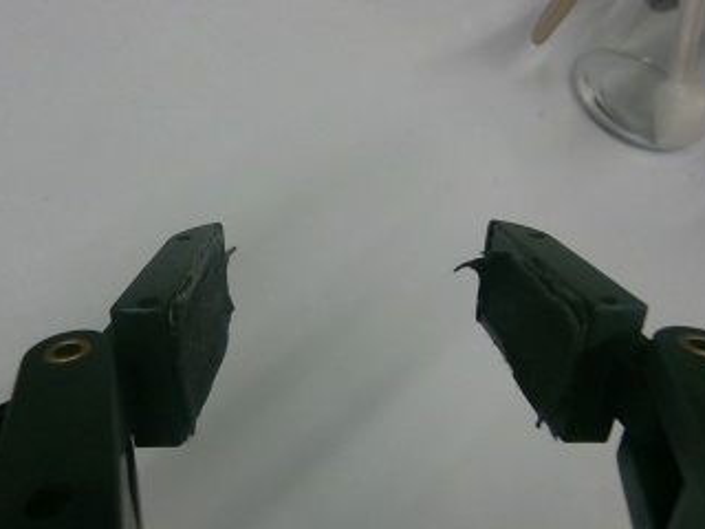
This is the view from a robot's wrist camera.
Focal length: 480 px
Which one is deeper in the image, the jar near (x=633, y=93) or the spot at pixel (x=402, y=221)?
A: the spot at pixel (x=402, y=221)
B: the jar near (x=633, y=93)
B: the jar near (x=633, y=93)
Could you estimate how far the spot at pixel (x=492, y=272) is from the camera?
A: 104 millimeters
B: 227 millimeters
A: 104 millimeters
Tell me the distance from the viewpoint to the spot at pixel (x=461, y=386).
A: 269 millimeters
B: 185 millimeters
B: 185 millimeters
